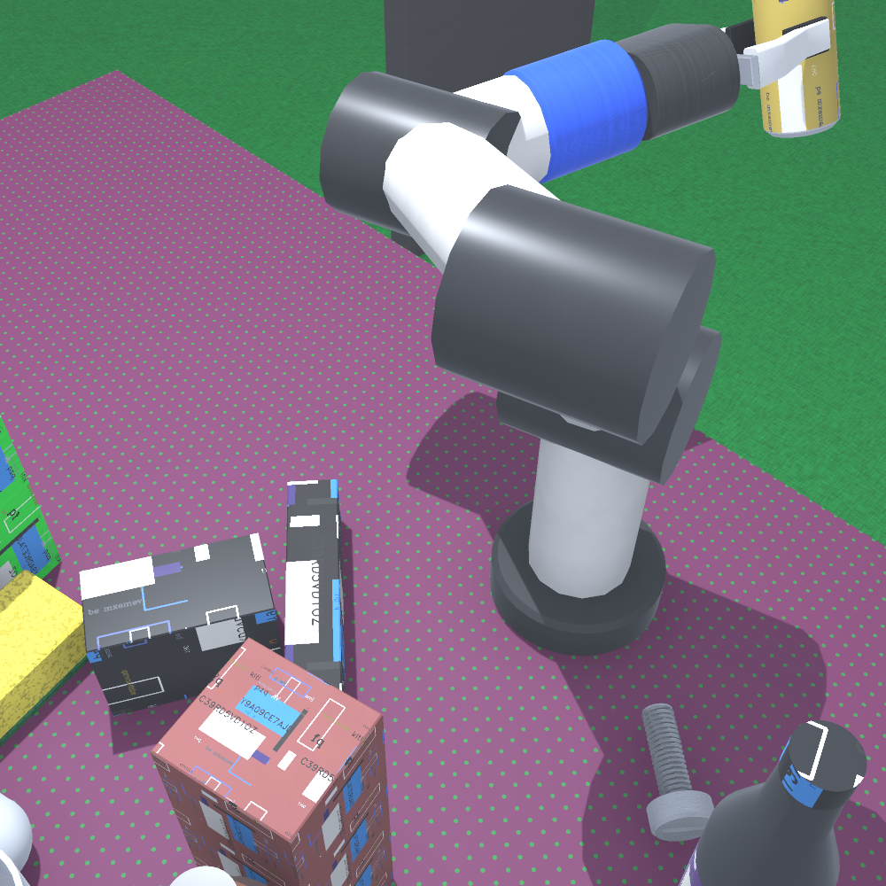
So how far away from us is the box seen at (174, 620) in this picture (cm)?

64.5 centimeters

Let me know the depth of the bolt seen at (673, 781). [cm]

63.4 centimeters

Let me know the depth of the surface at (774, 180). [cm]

265.4 centimeters

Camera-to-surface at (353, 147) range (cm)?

64.2 centimeters

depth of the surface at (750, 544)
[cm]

78.4 centimeters

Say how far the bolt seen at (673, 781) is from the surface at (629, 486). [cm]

17.4 centimeters

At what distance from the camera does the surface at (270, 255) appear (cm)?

100.2 centimeters

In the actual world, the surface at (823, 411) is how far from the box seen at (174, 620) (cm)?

174.3 centimeters

